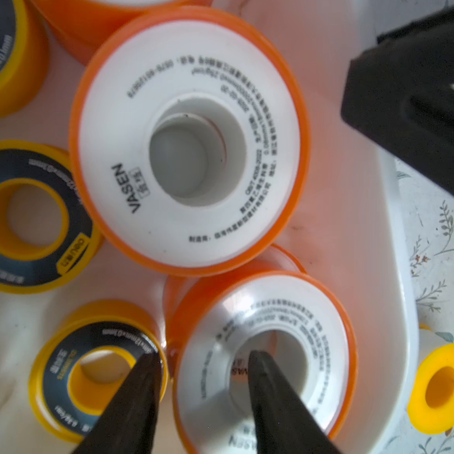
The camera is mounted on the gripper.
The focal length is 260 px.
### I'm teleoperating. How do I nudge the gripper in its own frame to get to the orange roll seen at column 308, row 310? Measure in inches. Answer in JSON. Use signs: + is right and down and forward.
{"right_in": 1.3, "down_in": -0.8, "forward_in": 0.2}

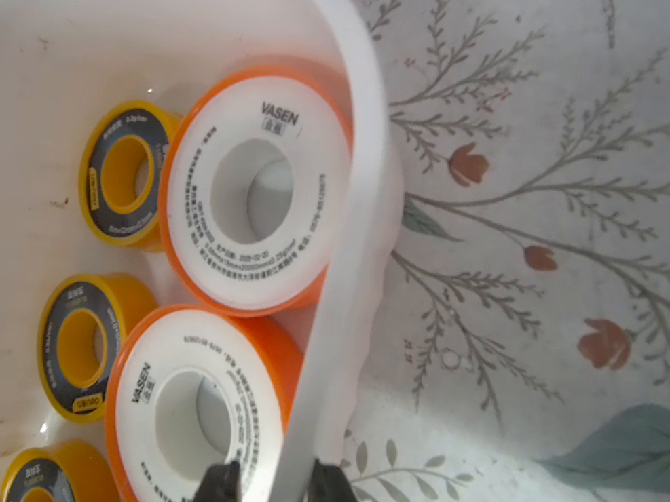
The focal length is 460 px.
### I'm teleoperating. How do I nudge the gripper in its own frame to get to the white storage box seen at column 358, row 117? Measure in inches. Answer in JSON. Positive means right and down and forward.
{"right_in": 0.6, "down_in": -2.7, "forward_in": 1.0}

